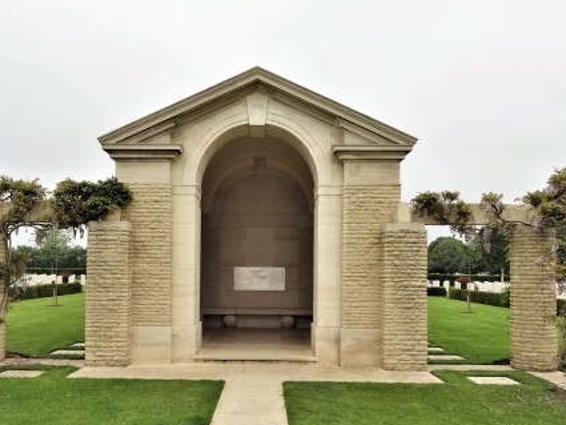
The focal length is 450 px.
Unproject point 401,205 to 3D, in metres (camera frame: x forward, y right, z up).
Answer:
(11.15, 2.86, 0.14)

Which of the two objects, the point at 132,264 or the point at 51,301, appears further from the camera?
the point at 51,301

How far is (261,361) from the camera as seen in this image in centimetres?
1106

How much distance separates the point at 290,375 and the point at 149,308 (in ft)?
12.8

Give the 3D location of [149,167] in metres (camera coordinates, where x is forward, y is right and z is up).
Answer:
(11.41, -3.43, 1.16)

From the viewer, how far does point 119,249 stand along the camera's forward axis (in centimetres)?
1070

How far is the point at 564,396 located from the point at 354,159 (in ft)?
22.0

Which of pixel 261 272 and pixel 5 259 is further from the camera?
pixel 261 272

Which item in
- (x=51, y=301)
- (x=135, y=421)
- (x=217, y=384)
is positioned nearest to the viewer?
(x=135, y=421)

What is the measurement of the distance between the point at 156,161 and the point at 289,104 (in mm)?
3764

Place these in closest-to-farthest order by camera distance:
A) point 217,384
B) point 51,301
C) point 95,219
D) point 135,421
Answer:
point 135,421 → point 217,384 → point 95,219 → point 51,301

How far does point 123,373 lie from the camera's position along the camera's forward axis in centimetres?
977

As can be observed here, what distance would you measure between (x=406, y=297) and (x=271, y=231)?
6.55 meters

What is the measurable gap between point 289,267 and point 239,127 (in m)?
6.09

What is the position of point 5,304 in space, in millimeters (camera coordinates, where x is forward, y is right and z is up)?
(10880, -7095, -2344)

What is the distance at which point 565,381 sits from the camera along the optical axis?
10172 millimetres

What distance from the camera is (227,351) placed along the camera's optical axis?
1182 cm

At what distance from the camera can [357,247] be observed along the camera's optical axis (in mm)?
11360

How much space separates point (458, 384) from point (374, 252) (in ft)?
11.5

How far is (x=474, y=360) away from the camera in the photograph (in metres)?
12.2

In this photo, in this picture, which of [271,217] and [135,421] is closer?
[135,421]

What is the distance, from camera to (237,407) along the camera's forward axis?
296 inches

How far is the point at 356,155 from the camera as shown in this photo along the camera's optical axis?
38.0 ft
